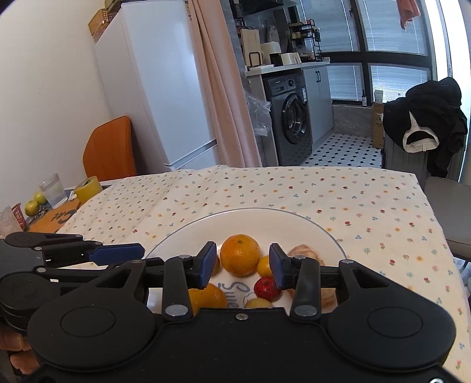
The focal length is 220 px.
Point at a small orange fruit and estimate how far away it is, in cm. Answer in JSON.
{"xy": [239, 253], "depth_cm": 20.4}
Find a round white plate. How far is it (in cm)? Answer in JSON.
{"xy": [268, 226], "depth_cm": 23.5}
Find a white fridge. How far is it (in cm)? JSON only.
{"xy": [144, 51], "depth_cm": 75.6}
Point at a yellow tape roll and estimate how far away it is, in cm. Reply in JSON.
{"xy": [87, 189], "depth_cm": 47.6}
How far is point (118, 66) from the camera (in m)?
0.838
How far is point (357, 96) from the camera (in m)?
2.127
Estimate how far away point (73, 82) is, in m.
0.909
